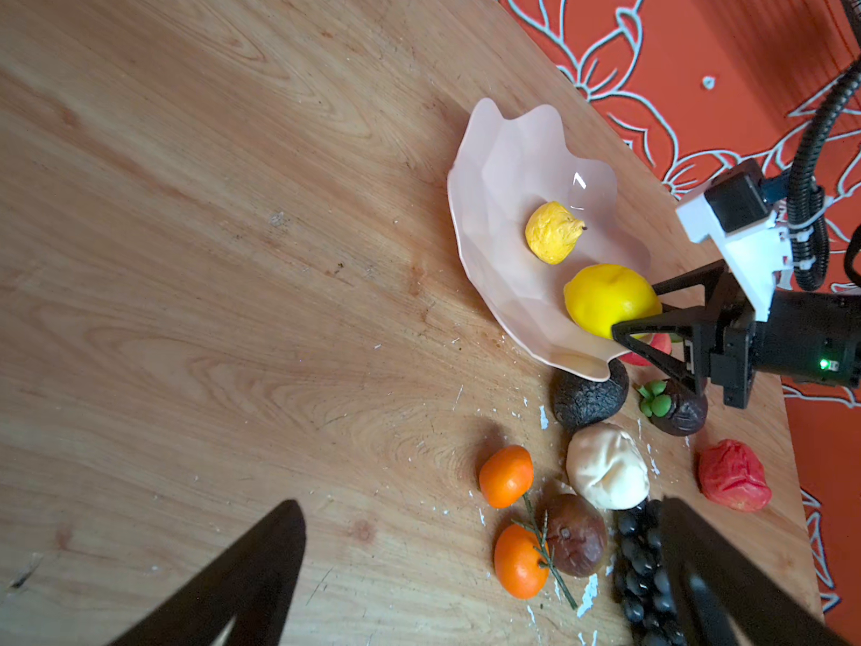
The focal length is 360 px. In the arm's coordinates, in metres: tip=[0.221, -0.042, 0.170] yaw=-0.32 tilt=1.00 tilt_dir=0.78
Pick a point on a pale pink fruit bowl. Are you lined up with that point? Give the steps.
Pale pink fruit bowl: pixel (516, 169)
Going straight down, the gripper lands at: (322, 489)
Offset right in the picture ≈ 0.139 m
Offset up in the picture ≈ 0.275 m
Picture right, in the arm's axes = (cos(yaw), sin(yaw)) = (cos(-0.32), sin(-0.32)) = (0.949, -0.315)
Picture up, in the arm's axes = (-sin(yaw), cos(yaw)) = (0.315, 0.949)
Move = offset right * picture right + offset up * picture up = 0.139 * (0.949, -0.315) + 0.275 * (0.315, 0.949) = (0.219, 0.217) m
Goal = tip + move = (0.221, -0.042) + (0.219, 0.217) = (0.440, 0.175) m
Length of the move = sqrt(0.219^2 + 0.217^2) = 0.308 m
Lined up (within 0.02 m)? 0.308 >= 0.02, so no
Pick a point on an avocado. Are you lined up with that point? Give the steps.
Avocado: pixel (587, 402)
Going straight down, the gripper lands at: (322, 489)
Offset right in the picture ≈ 0.203 m
Offset up in the picture ≈ 0.061 m
Picture right, in the arm's axes = (cos(yaw), sin(yaw)) = (cos(-0.32), sin(-0.32)) = (0.949, -0.315)
Picture up, in the arm's axes = (-sin(yaw), cos(yaw)) = (0.315, 0.949)
Move = offset right * picture right + offset up * picture up = 0.203 * (0.949, -0.315) + 0.061 * (0.315, 0.949) = (0.212, -0.006) m
Goal = tip + move = (0.221, -0.042) + (0.212, -0.006) = (0.433, -0.048) m
Length of the move = sqrt(0.212^2 + (-0.006)^2) = 0.212 m
Lined up (within 0.02 m)? 0.212 >= 0.02, so no
